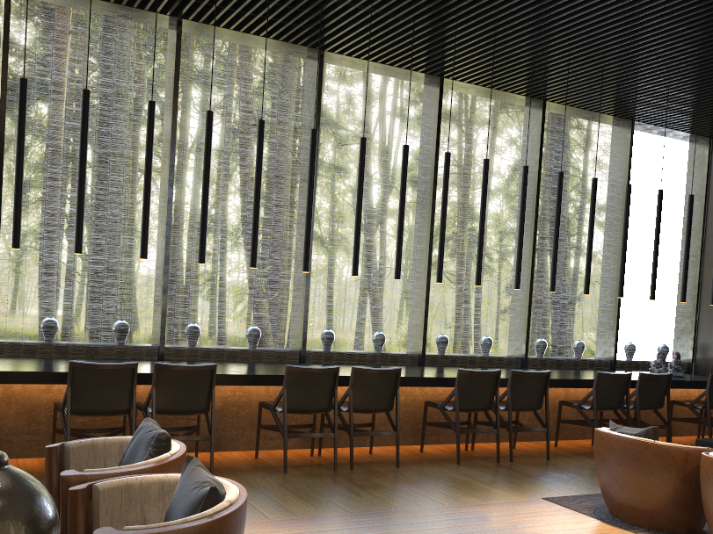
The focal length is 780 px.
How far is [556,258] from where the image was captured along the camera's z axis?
824 centimetres

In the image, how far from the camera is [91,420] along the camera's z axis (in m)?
6.02

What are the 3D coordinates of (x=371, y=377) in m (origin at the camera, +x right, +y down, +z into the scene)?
(0.12, 0.90, 6.28)

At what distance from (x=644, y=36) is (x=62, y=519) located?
21.3 feet

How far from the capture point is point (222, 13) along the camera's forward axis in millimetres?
7414

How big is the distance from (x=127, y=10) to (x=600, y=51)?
4.54 m

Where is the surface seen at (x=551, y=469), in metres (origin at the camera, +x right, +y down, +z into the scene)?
(1.69, 1.76, 6.65)

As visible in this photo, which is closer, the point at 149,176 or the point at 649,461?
the point at 649,461

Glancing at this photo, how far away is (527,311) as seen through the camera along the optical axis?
31.4ft

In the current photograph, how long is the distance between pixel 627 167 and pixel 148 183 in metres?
6.65

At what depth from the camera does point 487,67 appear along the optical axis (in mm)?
8535

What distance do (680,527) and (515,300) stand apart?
4897mm

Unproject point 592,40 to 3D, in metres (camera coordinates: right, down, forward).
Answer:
(2.23, -2.14, 7.61)

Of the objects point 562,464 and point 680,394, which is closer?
point 562,464

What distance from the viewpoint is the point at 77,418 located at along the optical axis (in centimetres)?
597

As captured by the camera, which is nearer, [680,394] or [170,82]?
[170,82]

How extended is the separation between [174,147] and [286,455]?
3328 mm

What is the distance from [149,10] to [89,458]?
4.99m

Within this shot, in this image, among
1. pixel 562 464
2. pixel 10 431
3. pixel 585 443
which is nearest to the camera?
pixel 10 431

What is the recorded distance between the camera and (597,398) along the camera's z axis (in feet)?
24.6

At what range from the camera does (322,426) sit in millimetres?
6568

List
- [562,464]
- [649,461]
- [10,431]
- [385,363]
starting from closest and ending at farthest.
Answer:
[649,461] < [10,431] < [562,464] < [385,363]

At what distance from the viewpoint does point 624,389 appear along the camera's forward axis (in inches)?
301
